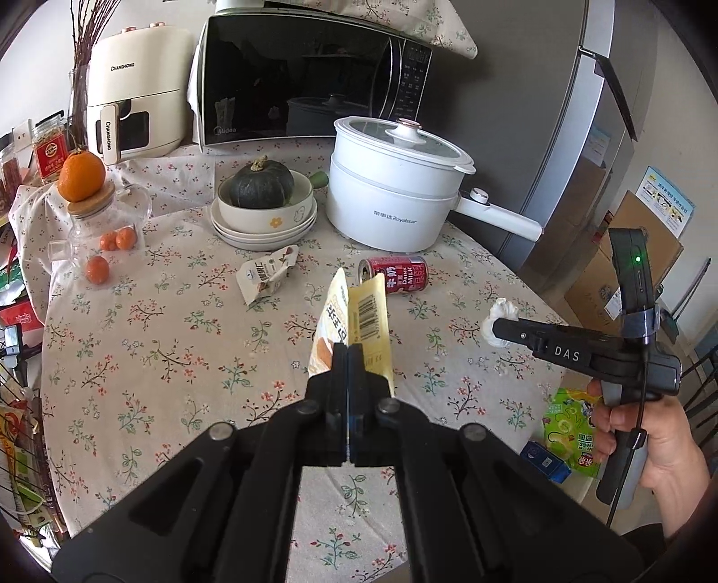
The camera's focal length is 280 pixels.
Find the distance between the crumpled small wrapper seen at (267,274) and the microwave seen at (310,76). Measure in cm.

35.4 cm

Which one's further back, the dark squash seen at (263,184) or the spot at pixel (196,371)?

the dark squash seen at (263,184)

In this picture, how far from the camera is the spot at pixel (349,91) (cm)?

43.9 cm

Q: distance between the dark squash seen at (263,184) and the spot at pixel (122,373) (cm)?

30.3 cm

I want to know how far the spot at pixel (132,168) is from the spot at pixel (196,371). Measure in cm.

40.6 cm

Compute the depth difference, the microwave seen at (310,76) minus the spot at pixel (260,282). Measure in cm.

5.4 cm

